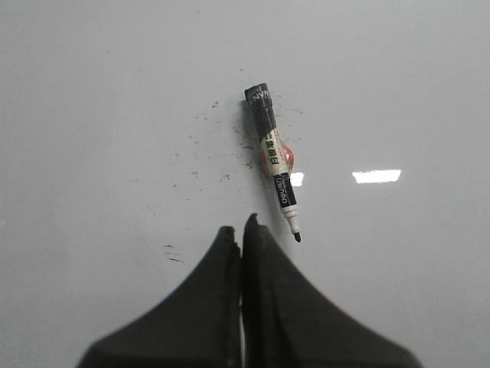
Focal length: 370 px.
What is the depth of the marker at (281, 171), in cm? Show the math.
Actual size ~ 13.1 cm
Opposite edges: (255, 86), (300, 230)
Size in pixels = sqrt((300 - 255)**2 + (230 - 86)**2) = 151 px
Distance = focal length * actual size / size in pixels = 370 * 13.1 / 151 = 32.1 cm
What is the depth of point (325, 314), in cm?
7.2
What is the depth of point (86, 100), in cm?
35.4
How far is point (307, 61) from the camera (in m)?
0.357
